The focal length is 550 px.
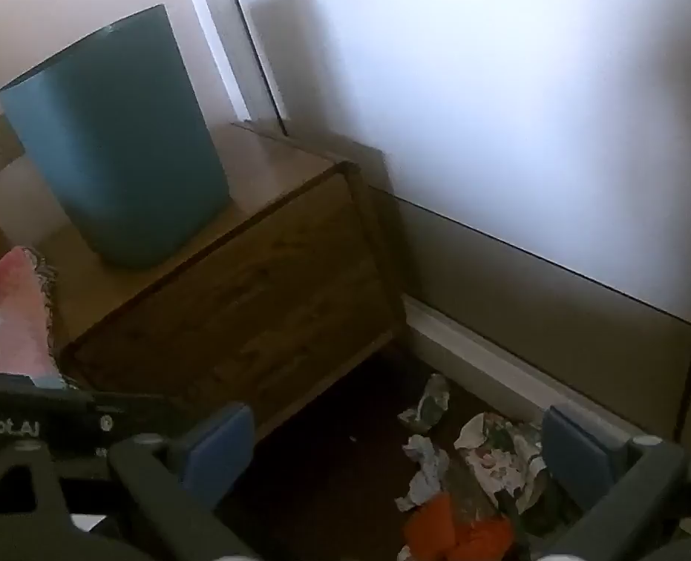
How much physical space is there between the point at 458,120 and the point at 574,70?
20.4 centimetres

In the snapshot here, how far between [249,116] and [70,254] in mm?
433

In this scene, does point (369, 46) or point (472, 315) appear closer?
point (369, 46)

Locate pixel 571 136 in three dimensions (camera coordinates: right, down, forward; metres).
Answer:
(0.227, -0.149, 0.517)

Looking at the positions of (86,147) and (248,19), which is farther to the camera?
(248,19)

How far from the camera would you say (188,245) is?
735mm

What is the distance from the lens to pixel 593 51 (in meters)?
0.433

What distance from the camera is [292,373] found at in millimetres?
893

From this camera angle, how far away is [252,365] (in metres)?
0.844

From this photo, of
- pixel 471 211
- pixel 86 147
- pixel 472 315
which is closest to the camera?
pixel 86 147

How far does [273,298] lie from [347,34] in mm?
397

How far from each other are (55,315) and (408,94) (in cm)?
57.7

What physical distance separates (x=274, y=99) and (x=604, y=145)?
726 mm

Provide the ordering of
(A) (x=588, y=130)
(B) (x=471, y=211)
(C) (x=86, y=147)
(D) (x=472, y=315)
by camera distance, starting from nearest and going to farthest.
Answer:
(A) (x=588, y=130), (C) (x=86, y=147), (B) (x=471, y=211), (D) (x=472, y=315)

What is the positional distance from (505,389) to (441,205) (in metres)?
0.311

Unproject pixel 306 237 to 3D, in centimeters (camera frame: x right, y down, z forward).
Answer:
(-5.7, -6.2, 81.2)

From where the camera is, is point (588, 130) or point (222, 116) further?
point (222, 116)

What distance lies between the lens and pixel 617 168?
0.490 m

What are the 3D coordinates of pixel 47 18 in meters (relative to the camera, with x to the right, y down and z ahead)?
(-0.513, -0.440, 0.765)

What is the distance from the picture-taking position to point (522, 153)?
0.594 meters

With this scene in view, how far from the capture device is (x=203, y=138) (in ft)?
2.385

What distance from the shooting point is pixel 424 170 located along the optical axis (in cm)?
77.9

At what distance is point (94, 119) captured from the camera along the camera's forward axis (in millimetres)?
592
